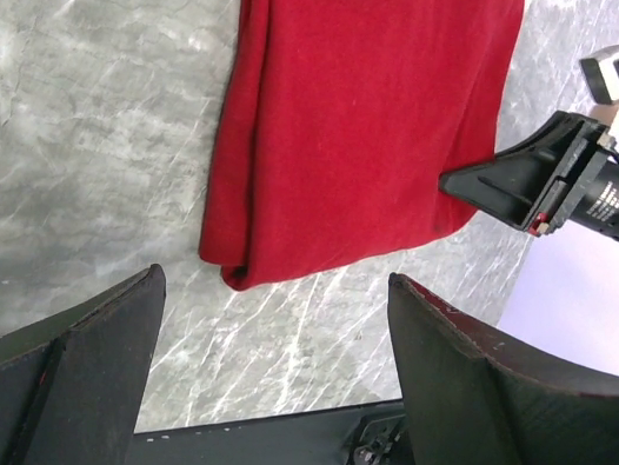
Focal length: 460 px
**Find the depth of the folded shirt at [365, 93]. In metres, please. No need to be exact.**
Around 0.28 metres.

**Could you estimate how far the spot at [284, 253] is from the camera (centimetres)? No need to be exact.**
Around 26 centimetres.

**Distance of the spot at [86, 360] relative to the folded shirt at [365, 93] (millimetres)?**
Just about 229 millimetres.

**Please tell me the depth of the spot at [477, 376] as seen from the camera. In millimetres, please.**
78 millimetres.

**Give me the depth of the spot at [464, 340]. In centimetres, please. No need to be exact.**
9 centimetres, roughly.

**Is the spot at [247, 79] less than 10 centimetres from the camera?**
no

